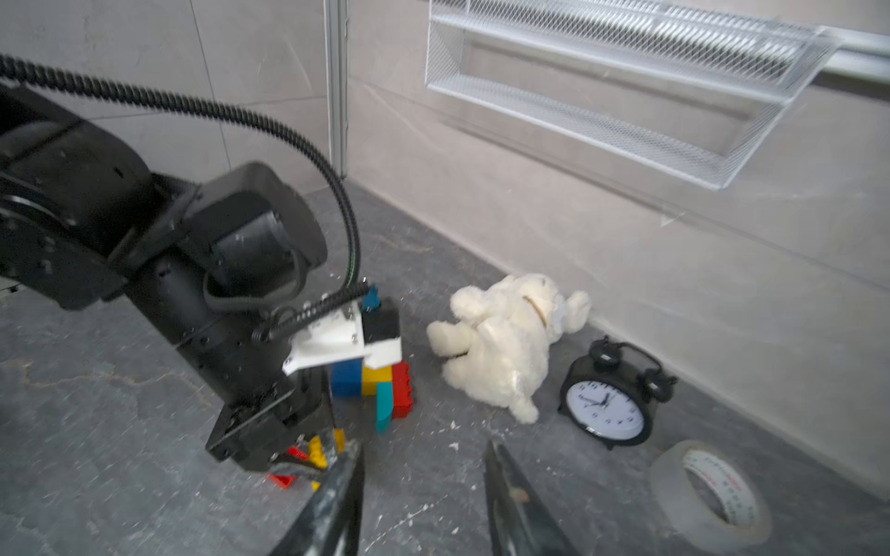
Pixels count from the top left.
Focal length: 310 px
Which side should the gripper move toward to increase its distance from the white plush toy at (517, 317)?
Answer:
Left
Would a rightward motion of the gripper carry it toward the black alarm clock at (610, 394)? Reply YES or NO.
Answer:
YES
